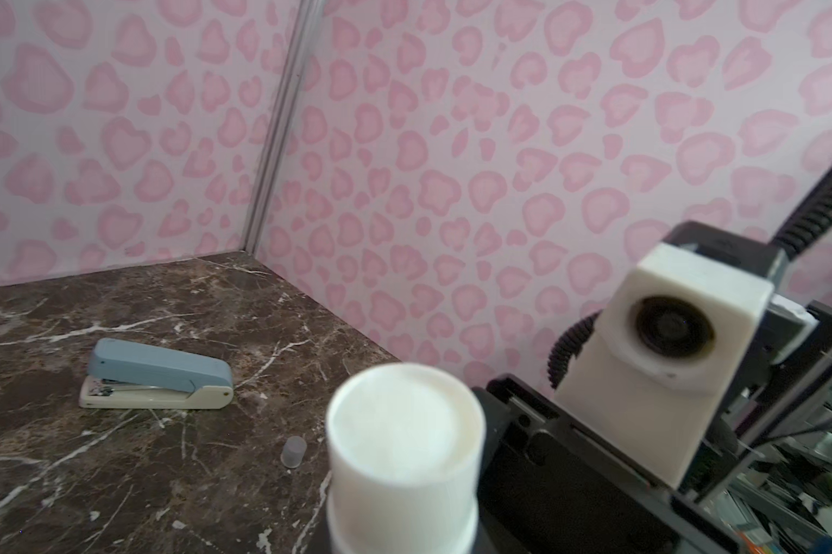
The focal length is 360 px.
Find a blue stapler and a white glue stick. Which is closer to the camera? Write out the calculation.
Blue stapler: pixel (137, 375), depth ≈ 40.0 cm
White glue stick: pixel (405, 415), depth ≈ 5.7 cm
Depths: 5.7 < 40.0
Closer to the camera: white glue stick
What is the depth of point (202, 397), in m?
0.446
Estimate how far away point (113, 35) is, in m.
0.490
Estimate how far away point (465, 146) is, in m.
0.688
